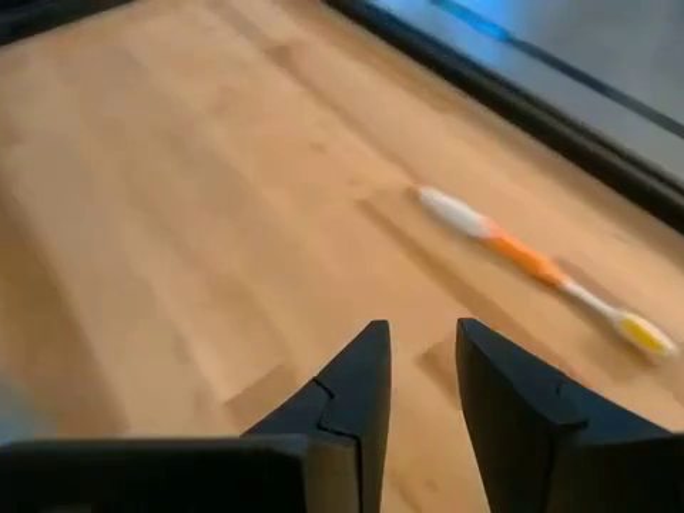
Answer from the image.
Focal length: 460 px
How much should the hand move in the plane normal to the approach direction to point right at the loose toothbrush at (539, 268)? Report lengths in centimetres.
7.9 right and 4.6 down

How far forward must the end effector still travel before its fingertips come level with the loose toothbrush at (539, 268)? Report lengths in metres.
0.154

